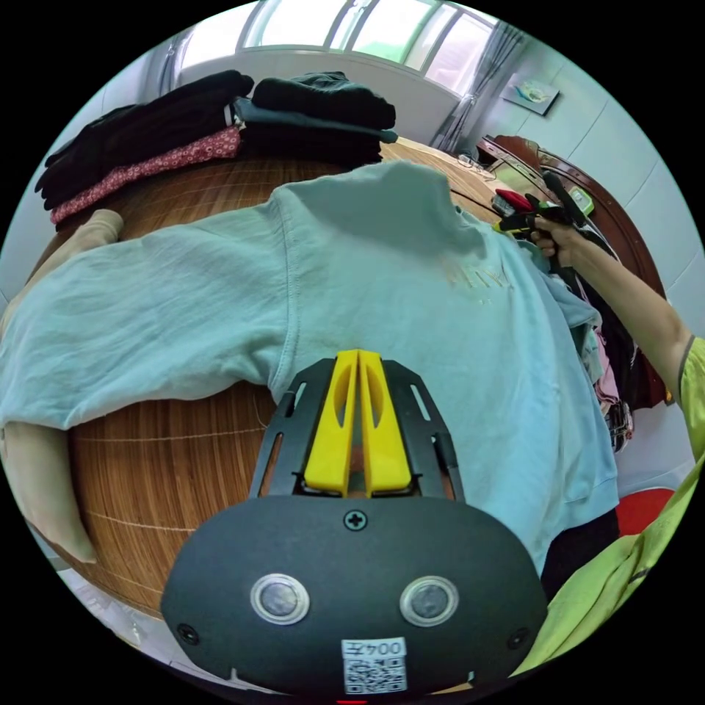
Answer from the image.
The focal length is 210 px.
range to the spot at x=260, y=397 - 17.0 cm
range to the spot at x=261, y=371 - 15.8 cm
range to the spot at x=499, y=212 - 68.3 cm
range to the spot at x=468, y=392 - 22.1 cm
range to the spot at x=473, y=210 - 55.2 cm
